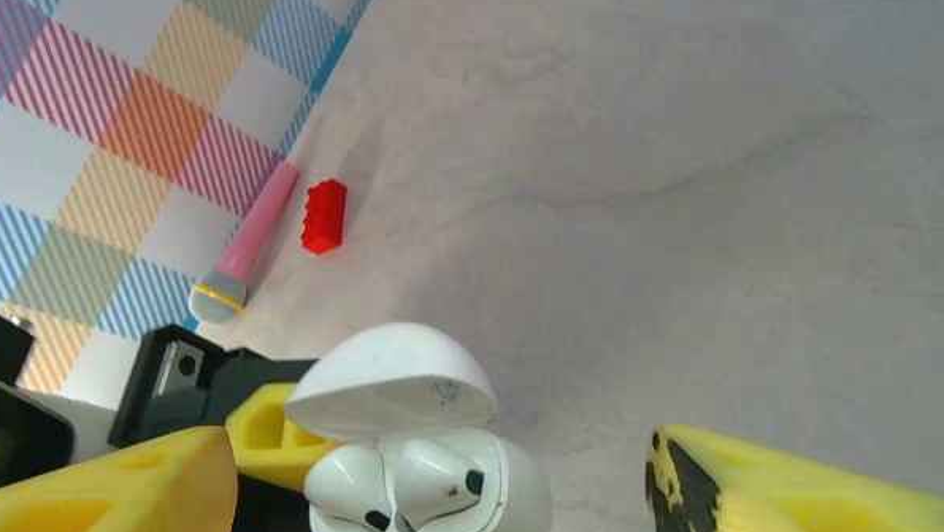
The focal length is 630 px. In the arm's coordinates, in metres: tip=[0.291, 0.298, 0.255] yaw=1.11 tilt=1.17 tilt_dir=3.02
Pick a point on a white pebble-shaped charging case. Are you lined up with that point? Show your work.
White pebble-shaped charging case: at (399, 383)
Spot straight below the gripper: (506, 478)
Error right in the image ≈ -0.012 m
Error up in the image ≈ 0.015 m
Image right, in the arm's axes = (cos(yaw), sin(yaw)) = (cos(1.11), sin(1.11)) = (0.445, 0.896)
Image up, in the arm's axes = (-sin(yaw), cos(yaw)) = (-0.896, 0.445)
Move = error right × image right + error up × image up = -0.012 × (0.445, 0.896) + 0.015 × (-0.896, 0.445) = (-0.019, -0.004) m
Goal = tip + move = (0.291, 0.298) + (-0.019, -0.004) = (0.272, 0.294) m
Length of the move = √((-0.019)² + (-0.004)²) = 0.019 m
Lined up (within 0.02 m)? 0.019 < 0.02, so yes
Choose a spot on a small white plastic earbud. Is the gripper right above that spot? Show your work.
Small white plastic earbud: at (346, 483)
Spot straight below the gripper: (506, 478)
Error right in the image ≈ -0.031 m
Error up in the image ≈ 0.001 m
Image right, in the arm's axes = (cos(yaw), sin(yaw)) = (cos(1.11), sin(1.11)) = (0.445, 0.896)
Image up, in the arm's axes = (-sin(yaw), cos(yaw)) = (-0.896, 0.445)
Move = error right × image right + error up × image up = -0.031 × (0.445, 0.896) + 0.001 × (-0.896, 0.445) = (-0.015, -0.027) m
Goal = tip + move = (0.291, 0.298) + (-0.015, -0.027) = (0.276, 0.271) m
Length of the move = √((-0.015)² + (-0.027)²) = 0.031 m
Lined up (within 0.02 m)? 0.031 ≥ 0.02, so no
